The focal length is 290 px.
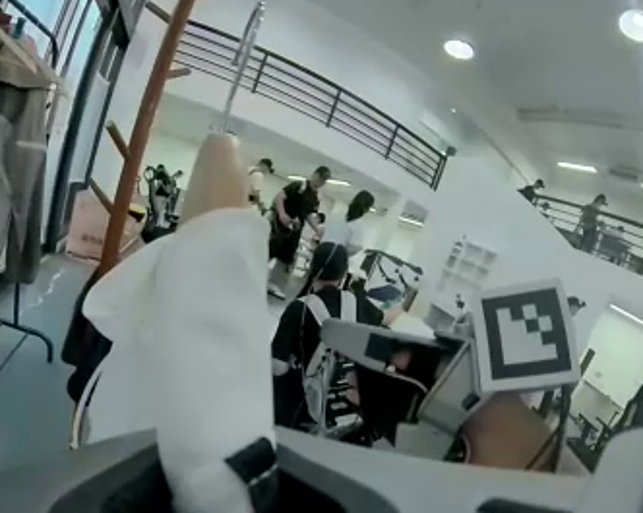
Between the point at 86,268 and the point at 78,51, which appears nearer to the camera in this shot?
the point at 78,51

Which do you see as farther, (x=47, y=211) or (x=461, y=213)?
(x=461, y=213)

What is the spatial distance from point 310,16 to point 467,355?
20.533 ft

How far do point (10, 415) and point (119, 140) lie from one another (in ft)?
4.02

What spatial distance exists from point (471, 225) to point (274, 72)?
4.65 m

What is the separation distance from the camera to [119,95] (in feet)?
9.09

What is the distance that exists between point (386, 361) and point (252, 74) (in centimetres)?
553.7

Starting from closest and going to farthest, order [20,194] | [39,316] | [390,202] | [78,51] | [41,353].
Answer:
[20,194] < [41,353] < [39,316] < [78,51] < [390,202]

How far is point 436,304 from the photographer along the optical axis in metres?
5.87

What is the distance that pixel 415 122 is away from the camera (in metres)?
6.28

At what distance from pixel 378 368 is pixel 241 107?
529.1 centimetres

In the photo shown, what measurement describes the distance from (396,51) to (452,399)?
6804mm

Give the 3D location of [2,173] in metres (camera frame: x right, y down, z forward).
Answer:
(-0.861, -0.274, 0.491)

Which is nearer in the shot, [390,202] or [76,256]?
[76,256]

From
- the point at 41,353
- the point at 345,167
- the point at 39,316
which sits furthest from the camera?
the point at 345,167

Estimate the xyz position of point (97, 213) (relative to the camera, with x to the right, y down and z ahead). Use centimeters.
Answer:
(-208.4, -46.5, 223.7)

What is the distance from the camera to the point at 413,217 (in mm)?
6843

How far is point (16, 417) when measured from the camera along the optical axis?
2.067 ft

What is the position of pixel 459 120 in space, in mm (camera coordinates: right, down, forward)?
(3289, -3037, 6689)

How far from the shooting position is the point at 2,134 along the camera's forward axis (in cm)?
46.9

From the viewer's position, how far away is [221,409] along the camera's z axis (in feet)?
0.23

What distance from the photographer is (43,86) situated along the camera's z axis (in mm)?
515

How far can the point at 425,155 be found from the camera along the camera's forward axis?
21.625 ft
